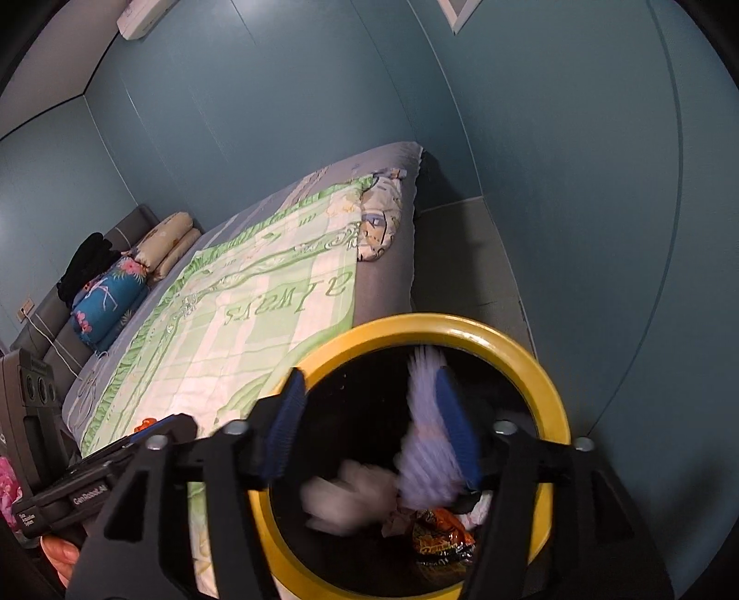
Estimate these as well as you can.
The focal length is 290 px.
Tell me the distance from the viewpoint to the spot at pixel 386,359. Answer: That's 0.29m.
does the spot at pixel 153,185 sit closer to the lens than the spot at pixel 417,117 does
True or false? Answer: False.
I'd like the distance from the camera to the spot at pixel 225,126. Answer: The depth is 1.43m.
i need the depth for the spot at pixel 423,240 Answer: I'd say 1.43m.
